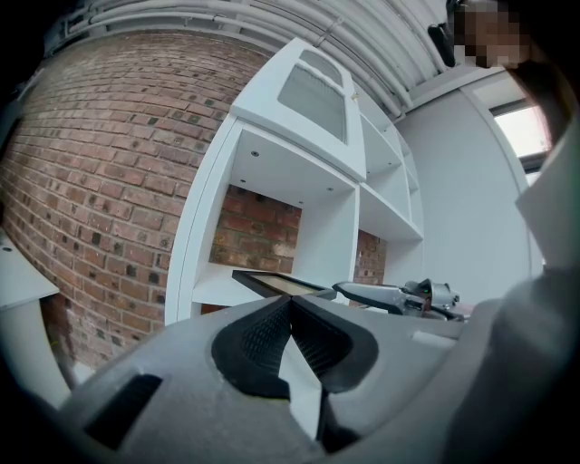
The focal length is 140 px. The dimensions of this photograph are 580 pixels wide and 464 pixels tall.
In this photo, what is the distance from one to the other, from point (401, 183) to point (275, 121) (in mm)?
655

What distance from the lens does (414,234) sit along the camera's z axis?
0.553 meters

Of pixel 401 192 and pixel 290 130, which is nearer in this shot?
pixel 290 130

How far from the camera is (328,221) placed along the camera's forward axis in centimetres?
34.5

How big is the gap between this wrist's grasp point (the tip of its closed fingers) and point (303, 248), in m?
0.309

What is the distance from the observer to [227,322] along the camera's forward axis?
0.064 meters

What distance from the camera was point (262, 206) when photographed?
49.8cm

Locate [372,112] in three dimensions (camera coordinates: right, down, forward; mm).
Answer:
(459, -660, 560)

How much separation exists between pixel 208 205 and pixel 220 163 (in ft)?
0.191

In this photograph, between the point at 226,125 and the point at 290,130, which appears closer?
the point at 226,125

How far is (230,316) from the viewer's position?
0.069 meters

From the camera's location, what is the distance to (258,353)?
63 mm

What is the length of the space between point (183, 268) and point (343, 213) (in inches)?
12.30

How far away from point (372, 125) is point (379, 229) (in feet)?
1.530

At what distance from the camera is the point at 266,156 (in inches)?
9.24

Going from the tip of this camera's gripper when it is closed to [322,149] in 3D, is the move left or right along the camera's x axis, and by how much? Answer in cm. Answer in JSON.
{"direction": "right", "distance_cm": 4.9}

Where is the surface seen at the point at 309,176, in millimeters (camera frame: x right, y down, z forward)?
(41, -114, 278)

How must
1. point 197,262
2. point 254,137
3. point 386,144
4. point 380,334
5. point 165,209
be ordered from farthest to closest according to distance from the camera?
point 386,144, point 165,209, point 254,137, point 197,262, point 380,334

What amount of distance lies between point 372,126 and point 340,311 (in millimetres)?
619

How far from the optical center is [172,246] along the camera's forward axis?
0.346m

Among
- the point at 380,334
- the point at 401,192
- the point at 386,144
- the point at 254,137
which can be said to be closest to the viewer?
the point at 380,334

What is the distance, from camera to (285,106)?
0.637ft

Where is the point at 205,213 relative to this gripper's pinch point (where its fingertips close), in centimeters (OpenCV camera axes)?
(-10.8, -7.3, 3.5)

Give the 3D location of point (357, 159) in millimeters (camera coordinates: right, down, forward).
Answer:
(152, -161, 272)

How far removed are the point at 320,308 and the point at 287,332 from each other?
3.9 centimetres

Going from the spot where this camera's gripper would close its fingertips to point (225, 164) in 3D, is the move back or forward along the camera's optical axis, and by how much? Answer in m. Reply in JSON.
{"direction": "forward", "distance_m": 0.050}

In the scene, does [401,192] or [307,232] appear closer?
[307,232]
